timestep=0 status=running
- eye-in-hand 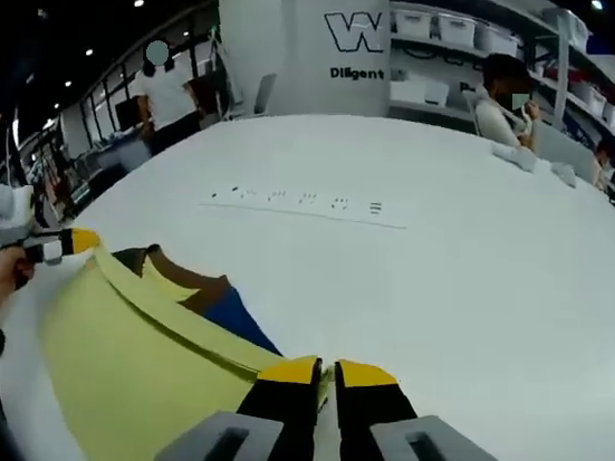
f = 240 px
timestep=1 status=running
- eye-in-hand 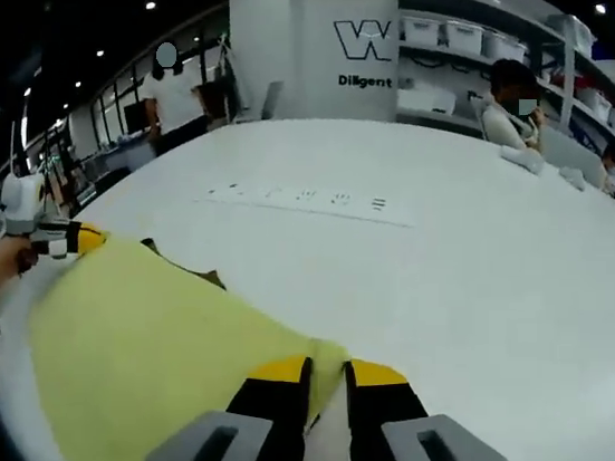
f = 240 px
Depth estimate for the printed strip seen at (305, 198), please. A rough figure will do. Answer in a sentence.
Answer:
The printed strip seen at (305, 198) sits about 28 centimetres away.
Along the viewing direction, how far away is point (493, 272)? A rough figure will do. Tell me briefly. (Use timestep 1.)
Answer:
Somewhere near 15 centimetres.
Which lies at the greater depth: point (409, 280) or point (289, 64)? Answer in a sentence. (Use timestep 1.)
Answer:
That would be point (289, 64).
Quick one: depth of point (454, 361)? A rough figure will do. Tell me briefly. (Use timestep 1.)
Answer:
10 centimetres.
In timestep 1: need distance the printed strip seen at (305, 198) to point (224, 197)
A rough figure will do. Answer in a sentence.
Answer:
I'd say 11 centimetres.
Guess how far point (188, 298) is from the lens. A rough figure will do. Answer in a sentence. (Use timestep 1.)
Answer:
I'd say 16 centimetres.
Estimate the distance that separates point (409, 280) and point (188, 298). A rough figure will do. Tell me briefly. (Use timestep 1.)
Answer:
Roughly 17 centimetres.
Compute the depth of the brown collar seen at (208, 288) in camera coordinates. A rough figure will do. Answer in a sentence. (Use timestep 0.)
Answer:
I'd estimate 19 centimetres.
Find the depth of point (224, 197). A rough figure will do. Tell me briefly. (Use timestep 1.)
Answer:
Approximately 31 centimetres.
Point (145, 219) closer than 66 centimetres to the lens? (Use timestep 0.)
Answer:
Yes.
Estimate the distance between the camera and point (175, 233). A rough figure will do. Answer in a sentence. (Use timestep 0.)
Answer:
It's 27 centimetres away.
